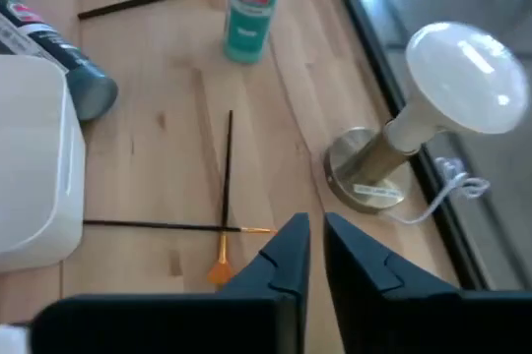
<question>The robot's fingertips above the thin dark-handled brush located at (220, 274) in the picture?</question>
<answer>yes</answer>
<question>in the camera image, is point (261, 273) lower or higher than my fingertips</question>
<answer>lower</answer>
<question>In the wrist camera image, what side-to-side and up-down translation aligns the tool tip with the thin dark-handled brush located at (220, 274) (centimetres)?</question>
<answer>7.2 centimetres left / 12.1 centimetres down</answer>
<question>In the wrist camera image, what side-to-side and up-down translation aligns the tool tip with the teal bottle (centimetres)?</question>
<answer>5.7 centimetres left / 6.6 centimetres up</answer>
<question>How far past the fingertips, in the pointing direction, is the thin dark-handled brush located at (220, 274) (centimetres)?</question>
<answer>around 12.9 centimetres</answer>
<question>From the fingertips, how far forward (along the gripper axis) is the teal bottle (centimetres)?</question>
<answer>around 28.9 centimetres</answer>
